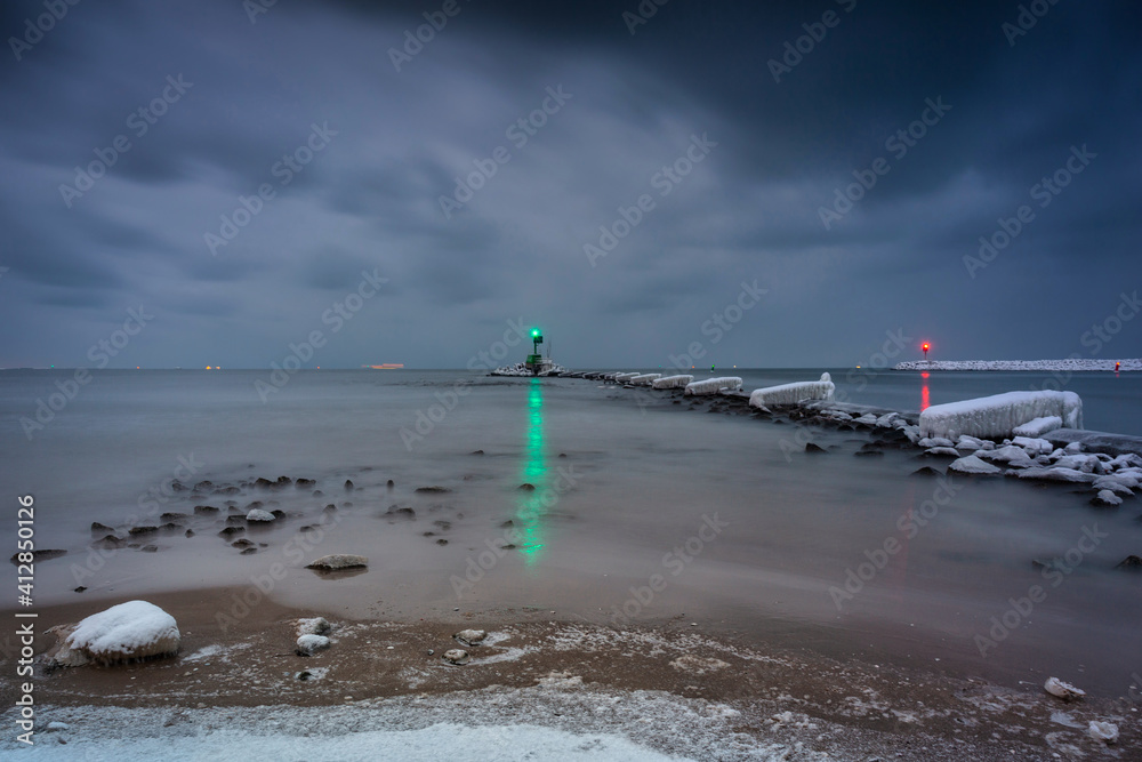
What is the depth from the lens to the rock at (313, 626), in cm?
304.9
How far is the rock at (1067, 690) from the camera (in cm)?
248.6
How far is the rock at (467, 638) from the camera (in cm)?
294.7
